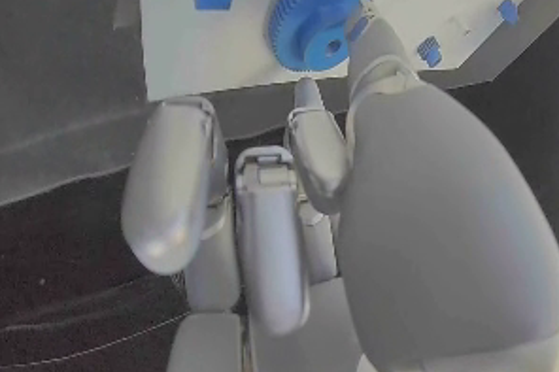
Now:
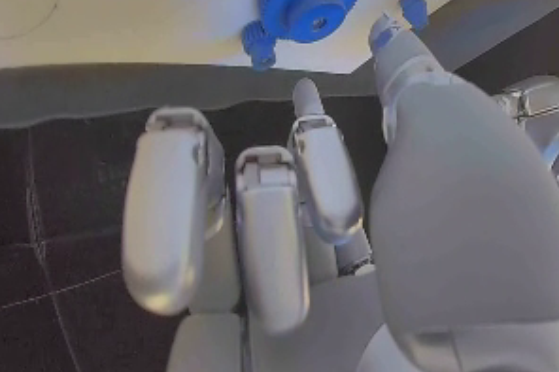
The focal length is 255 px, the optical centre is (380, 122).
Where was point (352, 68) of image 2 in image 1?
[458, 63]
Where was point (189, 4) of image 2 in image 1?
[401, 33]
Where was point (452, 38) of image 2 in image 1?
[525, 23]
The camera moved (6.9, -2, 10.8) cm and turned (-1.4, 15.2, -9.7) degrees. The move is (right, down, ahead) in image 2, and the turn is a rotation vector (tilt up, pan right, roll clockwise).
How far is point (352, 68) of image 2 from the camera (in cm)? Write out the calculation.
Match in image 1: (458, 63)
Lens distortion: too large to triangulate
Estimated depth ≈ 30.7 cm
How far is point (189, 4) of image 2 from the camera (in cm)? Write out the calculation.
Match in image 1: (401, 33)
Lens distortion: too large to triangulate
Estimated depth ≈ 10.2 cm
